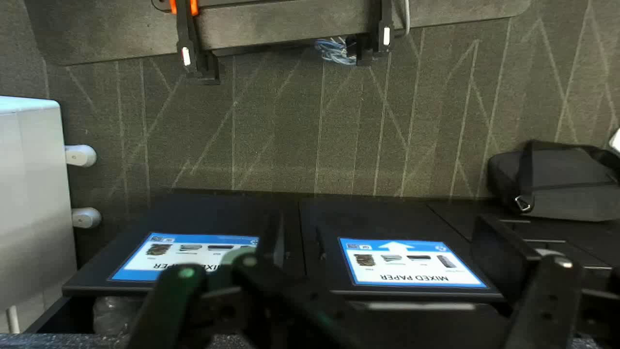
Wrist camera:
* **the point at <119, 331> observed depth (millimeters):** 717
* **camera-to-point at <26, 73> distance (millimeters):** 1186
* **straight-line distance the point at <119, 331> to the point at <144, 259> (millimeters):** 144
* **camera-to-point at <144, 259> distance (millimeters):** 756
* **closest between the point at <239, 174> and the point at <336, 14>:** point at <336, 14>
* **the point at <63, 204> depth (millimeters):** 1218
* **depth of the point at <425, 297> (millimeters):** 690
